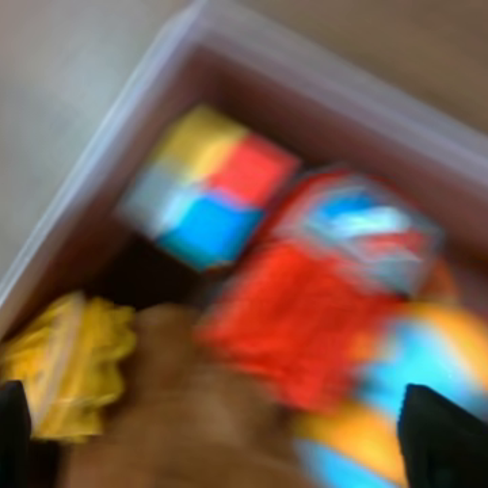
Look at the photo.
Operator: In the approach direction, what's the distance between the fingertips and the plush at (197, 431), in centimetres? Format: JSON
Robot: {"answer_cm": 3.2}
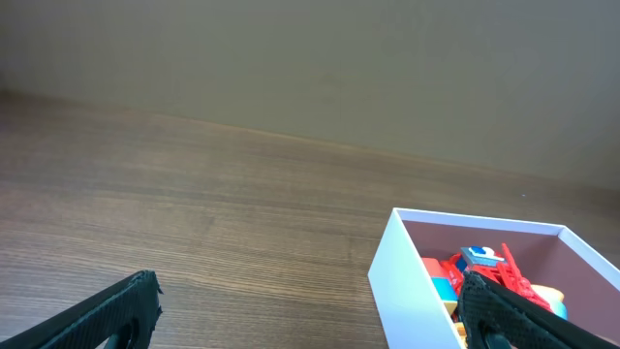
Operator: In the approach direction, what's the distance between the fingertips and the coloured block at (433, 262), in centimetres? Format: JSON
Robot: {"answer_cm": 16.0}
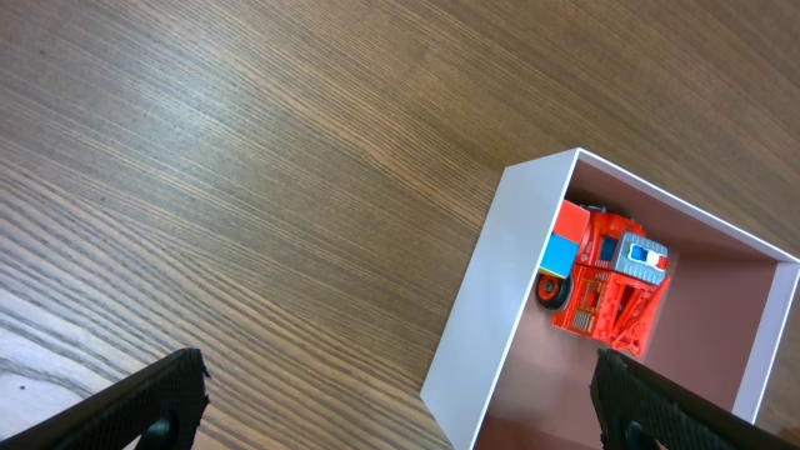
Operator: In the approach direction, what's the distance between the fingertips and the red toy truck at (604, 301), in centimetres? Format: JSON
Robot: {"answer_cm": 15.5}
